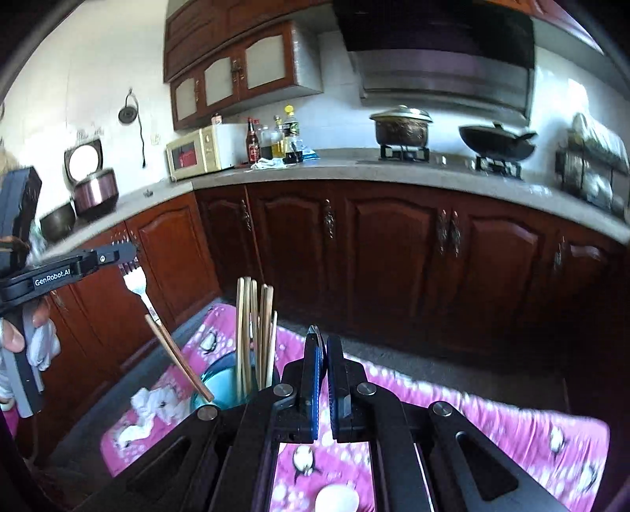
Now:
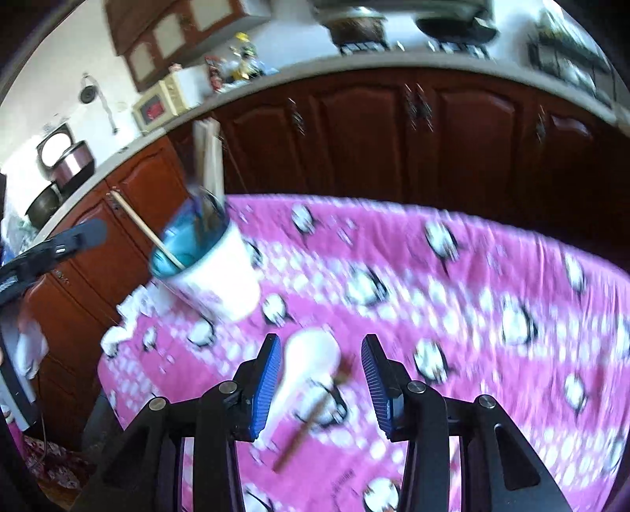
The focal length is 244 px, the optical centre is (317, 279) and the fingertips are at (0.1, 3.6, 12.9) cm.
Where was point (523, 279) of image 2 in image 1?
[513, 449]
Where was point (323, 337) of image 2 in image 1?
[346, 494]
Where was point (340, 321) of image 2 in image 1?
[361, 480]
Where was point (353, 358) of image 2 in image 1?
[369, 508]
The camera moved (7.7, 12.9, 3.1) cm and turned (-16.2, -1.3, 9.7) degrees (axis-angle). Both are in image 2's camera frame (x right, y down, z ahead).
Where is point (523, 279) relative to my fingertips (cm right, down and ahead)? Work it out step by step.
Match in image 1: (513, 449)
Lens distortion: too large to triangulate
Estimated depth: about 20.2 cm
Right of the camera: about 23.3 cm
Down from the camera: about -0.1 cm
Offset = (right, down, depth) - fingertips = (23.3, -0.1, 20.2) - (0.1, 3.6, 12.9) = (23.2, -3.7, 7.3) cm
Would the fingertips close on that exact spot? no
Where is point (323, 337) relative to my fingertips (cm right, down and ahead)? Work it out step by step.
Match in image 1: (346, 494)
Lens distortion: too large to triangulate
Estimated depth: about 25.8 cm
Right of the camera = (x - centre x) * depth / focal length = (323 - 317) * 25.8 / 244 = 0.6 cm
Down from the camera = (y - centre y) * depth / focal length = (337 - 279) * 25.8 / 244 = 6.1 cm
Offset = (right, down, depth) - fingertips = (0.6, 6.1, 25.8) - (0.1, 3.6, 12.9) = (0.5, 2.5, 12.9) cm
Would the fingertips close on that exact spot? no
